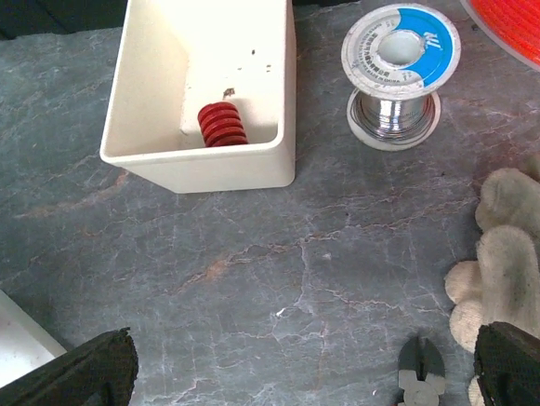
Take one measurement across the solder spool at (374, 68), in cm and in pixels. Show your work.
Physical size ≈ 5.6 cm
Edge pixels: (341, 57), (436, 89)
Apparent size = √((436 - 341)² + (89 - 57)²) = 100 px
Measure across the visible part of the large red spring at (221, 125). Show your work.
Physical size ≈ 2.7 cm
Edge pixels: (202, 131), (240, 120)
Apparent size = √((240 - 202)² + (131 - 120)²) = 40 px
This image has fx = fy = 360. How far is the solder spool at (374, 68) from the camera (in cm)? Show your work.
Distance from the camera = focal length × physical size / apparent size = 360 × 5.6 / 100 = 20.2 cm
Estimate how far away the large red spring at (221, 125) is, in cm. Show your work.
Distance from the camera = focal length × physical size / apparent size = 360 × 2.7 / 40 = 24.3 cm
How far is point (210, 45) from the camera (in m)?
0.30
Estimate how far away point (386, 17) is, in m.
0.21
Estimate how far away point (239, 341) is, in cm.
23.3
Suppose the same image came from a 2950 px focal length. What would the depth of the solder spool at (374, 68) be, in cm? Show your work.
Distance from the camera = focal length × physical size / apparent size = 2950 × 5.6 / 100 = 165.2 cm
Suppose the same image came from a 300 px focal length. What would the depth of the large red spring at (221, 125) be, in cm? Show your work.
Distance from the camera = focal length × physical size / apparent size = 300 × 2.7 / 40 = 20.2 cm
